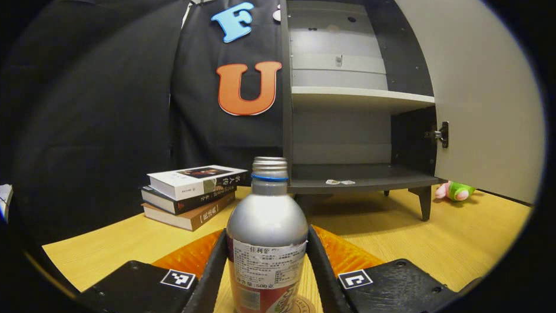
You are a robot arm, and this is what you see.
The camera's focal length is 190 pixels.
the bottle at pixel <267, 239> depth estimate - 3.9 inches.
distance from camera to the spot at <338, 173> - 18.1 inches.
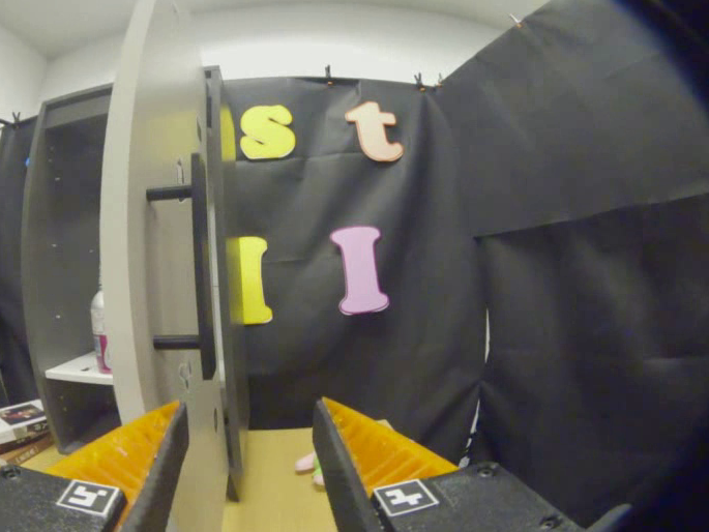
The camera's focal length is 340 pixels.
the spot at <105, 79> depth estimate - 43.4 inches.
distance from camera to the spot at <389, 79> - 42.6 inches.
